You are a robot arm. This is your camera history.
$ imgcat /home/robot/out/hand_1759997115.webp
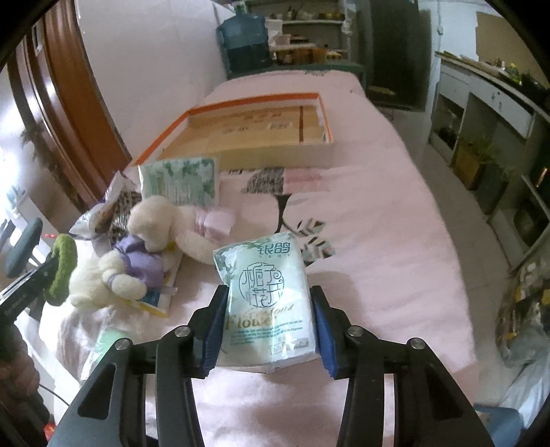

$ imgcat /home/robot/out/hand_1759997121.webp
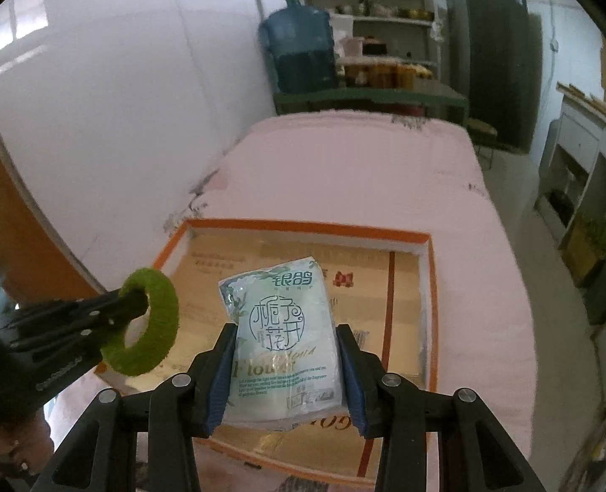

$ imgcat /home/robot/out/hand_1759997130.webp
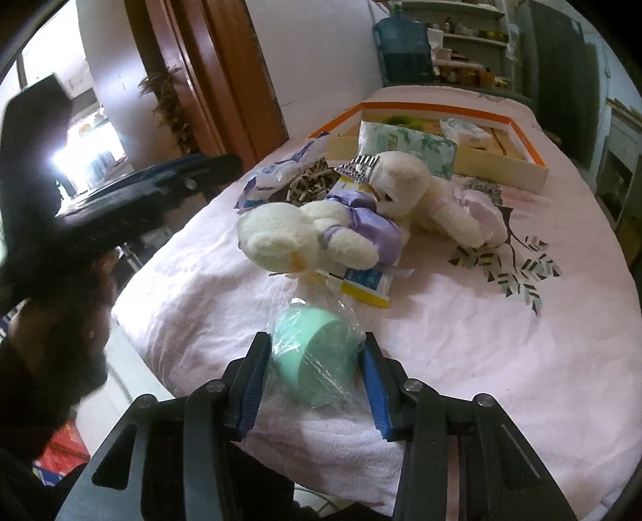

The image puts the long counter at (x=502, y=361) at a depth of 4.0 inches.
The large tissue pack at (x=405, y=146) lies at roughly 6.4 inches from the camera.
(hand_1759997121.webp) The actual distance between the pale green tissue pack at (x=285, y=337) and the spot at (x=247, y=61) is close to 35.6 inches.
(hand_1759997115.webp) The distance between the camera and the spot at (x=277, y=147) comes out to 9.2 inches.
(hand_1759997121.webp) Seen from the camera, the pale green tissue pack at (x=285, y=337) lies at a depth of 4.1 inches.
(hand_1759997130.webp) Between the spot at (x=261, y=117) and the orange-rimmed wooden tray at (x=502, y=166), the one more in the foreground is the orange-rimmed wooden tray at (x=502, y=166).
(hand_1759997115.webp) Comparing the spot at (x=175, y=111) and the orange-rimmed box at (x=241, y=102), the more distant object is the spot at (x=175, y=111).
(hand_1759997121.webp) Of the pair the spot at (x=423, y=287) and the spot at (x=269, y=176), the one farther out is the spot at (x=269, y=176).
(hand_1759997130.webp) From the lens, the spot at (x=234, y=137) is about 13.8 inches away.
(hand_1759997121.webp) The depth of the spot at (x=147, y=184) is 14.8 inches.
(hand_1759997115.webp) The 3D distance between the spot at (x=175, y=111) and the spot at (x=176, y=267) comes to 23.1 inches.
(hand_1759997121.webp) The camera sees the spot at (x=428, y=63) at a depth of 57.3 inches.
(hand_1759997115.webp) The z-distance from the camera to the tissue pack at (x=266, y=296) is 4.2 inches.
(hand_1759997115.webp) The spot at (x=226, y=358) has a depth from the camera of 3.5 inches.
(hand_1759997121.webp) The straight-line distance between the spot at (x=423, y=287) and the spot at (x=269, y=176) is 12.2 inches.
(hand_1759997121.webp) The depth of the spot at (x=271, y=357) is 3.9 inches.
